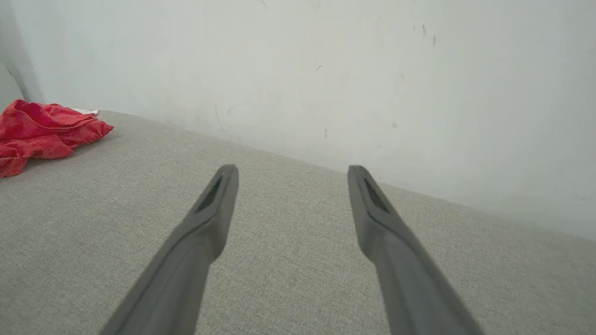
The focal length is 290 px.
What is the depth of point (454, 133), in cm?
48.7
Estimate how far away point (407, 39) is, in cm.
45.4
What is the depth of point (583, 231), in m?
0.47
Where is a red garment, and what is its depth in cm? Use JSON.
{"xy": [39, 130], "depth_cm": 39.0}
